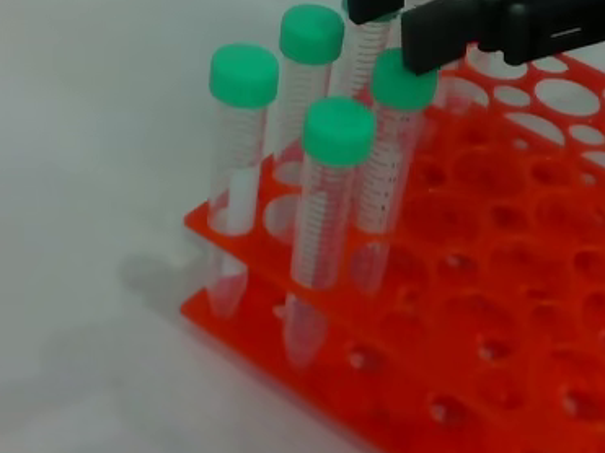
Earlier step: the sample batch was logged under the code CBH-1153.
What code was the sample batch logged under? CBH-1153
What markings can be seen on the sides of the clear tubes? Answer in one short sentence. The tubes have rows of short graduation lines on their sides.
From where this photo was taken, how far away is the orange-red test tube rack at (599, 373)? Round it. 32cm.
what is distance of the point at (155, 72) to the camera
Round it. 48cm.
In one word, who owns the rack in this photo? Unknown
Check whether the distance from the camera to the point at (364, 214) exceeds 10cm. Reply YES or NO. YES.
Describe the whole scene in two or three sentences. Several clear plastic tubes with green caps stand in a red rack full of round holes. The rack sits on a pale surface, and dark gripper parts reach in from the top right. The picture is a little blurry.
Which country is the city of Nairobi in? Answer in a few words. Kenya
